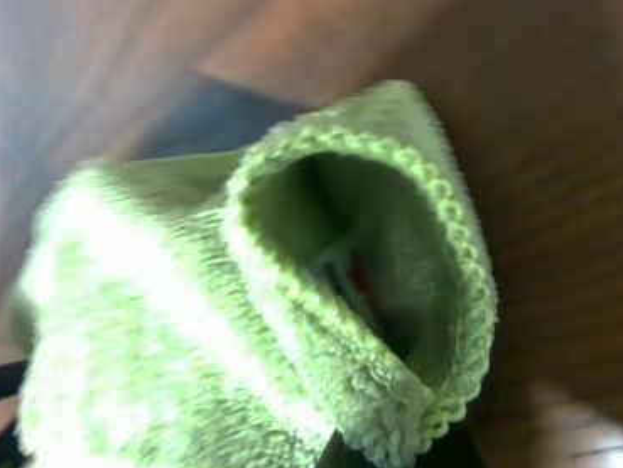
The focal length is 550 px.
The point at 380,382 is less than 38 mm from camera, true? no
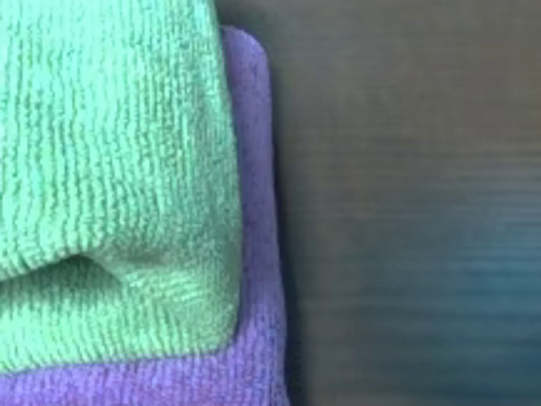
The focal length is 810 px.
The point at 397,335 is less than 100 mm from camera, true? no
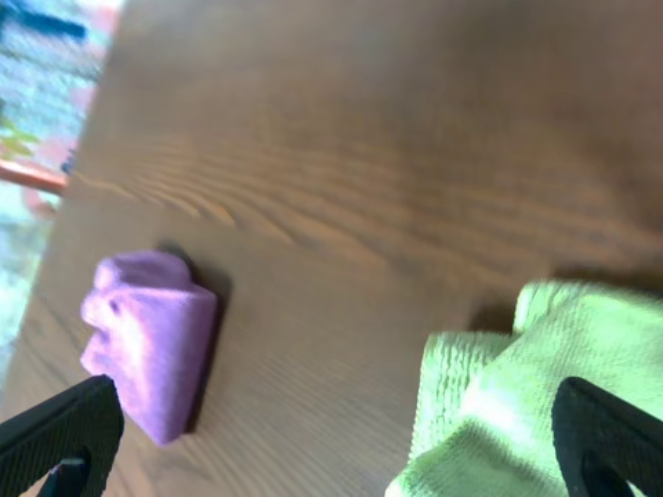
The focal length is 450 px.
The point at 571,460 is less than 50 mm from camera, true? no
